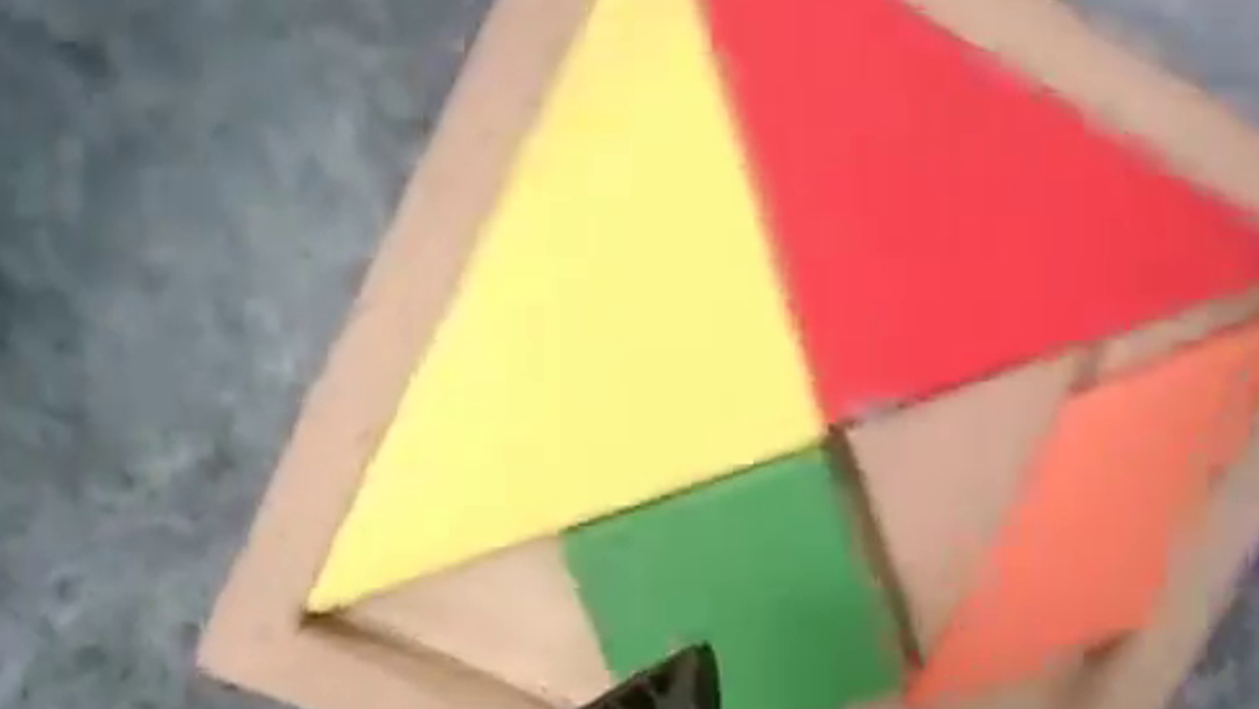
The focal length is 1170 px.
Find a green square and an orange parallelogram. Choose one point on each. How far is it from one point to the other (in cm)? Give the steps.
Green square: at (731, 596), depth: about 14.9 cm
Orange parallelogram: at (1118, 509), depth: about 15.5 cm
Gap in the image plane: about 5.2 cm
Depth gap = 15.5 - 14.9 = 0.6 cm
Total distance = sqrt(gap in the image plane^2 + depth gap^2) = sqrt(5.2^2 + 0.6^2) = 5.2 cm
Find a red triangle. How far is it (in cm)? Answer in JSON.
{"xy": [950, 197], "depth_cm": 14.4}
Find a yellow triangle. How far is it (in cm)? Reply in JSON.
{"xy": [602, 326], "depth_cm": 14.2}
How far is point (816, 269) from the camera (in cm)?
14.3
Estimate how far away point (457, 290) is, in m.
0.140
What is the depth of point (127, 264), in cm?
14.2
